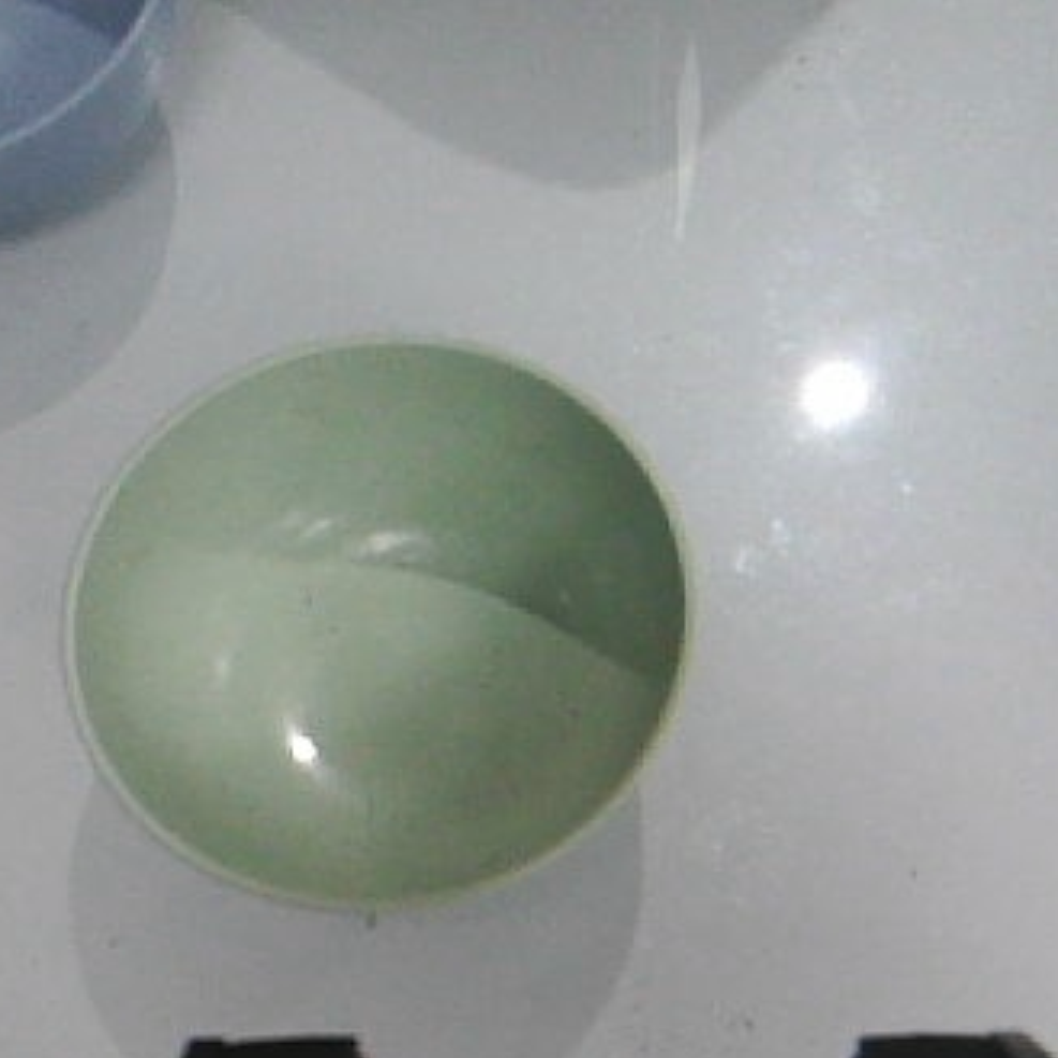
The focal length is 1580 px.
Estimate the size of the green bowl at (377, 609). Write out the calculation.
Actual size ≈ 13.1 cm
Edge pixels: (69, 623), (683, 623)
Apparent size = 683 - 69 = 614 px
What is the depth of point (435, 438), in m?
0.372
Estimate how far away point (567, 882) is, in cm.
37.7
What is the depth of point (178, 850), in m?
0.319
